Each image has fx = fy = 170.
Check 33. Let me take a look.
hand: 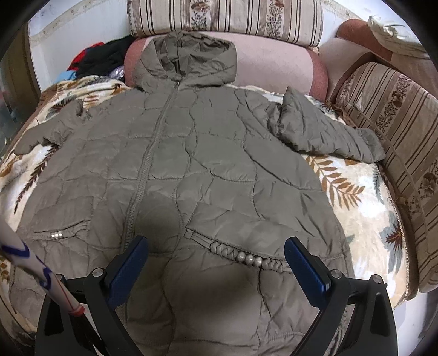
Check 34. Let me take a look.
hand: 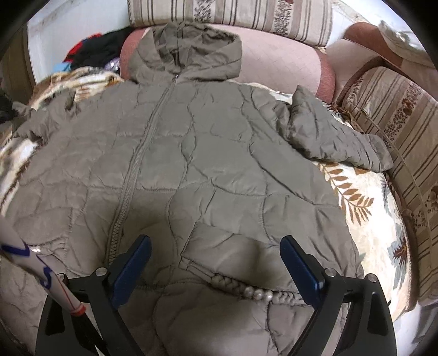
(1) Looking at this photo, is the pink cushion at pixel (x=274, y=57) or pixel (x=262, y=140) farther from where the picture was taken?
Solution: the pink cushion at pixel (x=274, y=57)
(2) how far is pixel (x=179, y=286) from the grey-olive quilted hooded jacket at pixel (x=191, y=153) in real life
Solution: 16 cm
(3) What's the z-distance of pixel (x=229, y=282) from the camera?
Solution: 15 cm
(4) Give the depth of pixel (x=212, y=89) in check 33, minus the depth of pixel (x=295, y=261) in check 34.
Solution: 30 cm
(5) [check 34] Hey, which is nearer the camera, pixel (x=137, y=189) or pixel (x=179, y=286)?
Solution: pixel (x=179, y=286)
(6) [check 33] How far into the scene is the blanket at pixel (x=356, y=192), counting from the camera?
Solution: 29 cm
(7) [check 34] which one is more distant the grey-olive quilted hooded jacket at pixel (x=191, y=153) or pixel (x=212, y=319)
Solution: the grey-olive quilted hooded jacket at pixel (x=191, y=153)
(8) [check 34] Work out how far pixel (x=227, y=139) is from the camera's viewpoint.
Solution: 24 cm
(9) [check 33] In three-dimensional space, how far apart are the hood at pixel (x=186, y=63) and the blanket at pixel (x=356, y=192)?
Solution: 56 cm
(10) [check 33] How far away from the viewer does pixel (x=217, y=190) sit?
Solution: 24 cm
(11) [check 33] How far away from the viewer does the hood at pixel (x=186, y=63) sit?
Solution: 39 cm
